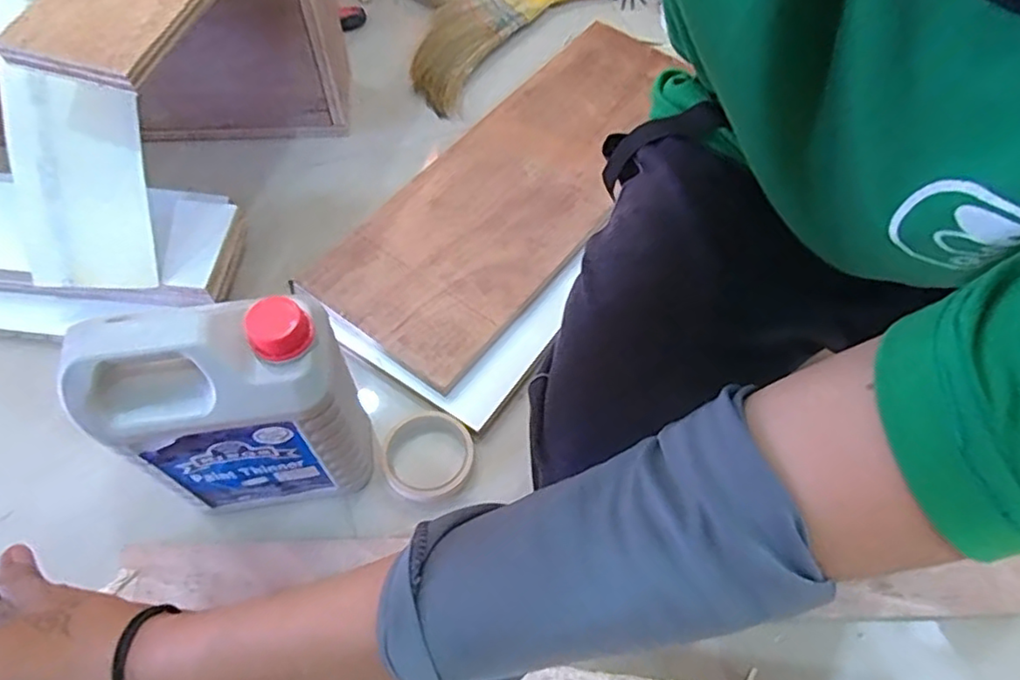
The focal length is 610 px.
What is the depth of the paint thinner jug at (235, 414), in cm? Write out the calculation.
Endpoints: (62, 404), (363, 406)
Real size ≈ 25.6 cm
Size in the image = √((363 - 62)² + (406 - 404)²) = 301 px
Depth = focal length · real size / size in the image = 610 · 25.6 / 301 = 51.9 cm
